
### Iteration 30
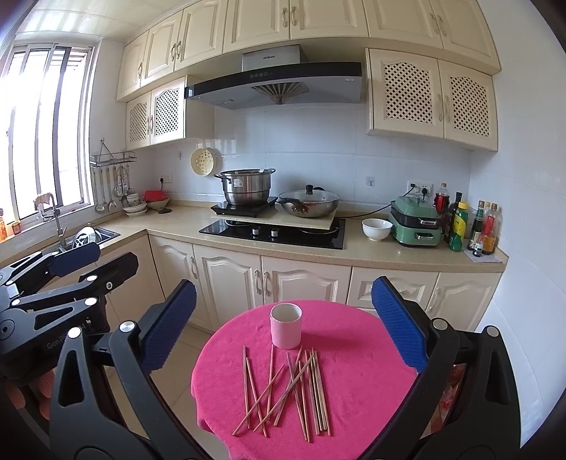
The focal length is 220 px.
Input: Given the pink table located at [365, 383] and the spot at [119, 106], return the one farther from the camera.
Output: spot at [119, 106]
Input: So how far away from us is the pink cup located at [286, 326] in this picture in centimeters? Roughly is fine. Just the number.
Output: 48

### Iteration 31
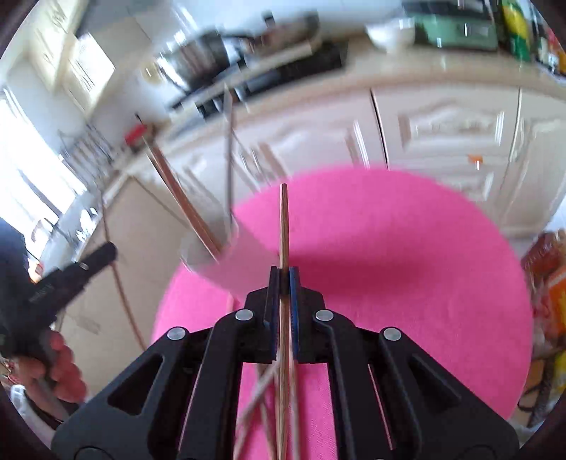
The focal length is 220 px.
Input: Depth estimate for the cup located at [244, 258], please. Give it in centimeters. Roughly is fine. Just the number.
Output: 22
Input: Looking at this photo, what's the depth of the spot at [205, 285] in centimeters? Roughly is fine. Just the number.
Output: 31
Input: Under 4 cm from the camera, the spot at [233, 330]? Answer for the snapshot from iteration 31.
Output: No
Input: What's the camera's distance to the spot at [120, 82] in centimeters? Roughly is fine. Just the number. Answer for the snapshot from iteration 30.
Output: 112
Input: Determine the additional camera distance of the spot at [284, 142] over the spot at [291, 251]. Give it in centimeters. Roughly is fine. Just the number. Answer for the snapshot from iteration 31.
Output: 30
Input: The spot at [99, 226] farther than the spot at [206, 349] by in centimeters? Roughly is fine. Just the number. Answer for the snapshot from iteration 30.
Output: 69
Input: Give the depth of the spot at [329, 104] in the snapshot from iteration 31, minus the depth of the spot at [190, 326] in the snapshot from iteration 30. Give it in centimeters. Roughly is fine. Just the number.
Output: -93
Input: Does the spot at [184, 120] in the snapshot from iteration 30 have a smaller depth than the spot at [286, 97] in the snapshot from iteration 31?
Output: No
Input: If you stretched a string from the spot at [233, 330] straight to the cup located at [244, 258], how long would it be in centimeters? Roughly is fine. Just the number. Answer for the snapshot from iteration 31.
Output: 15
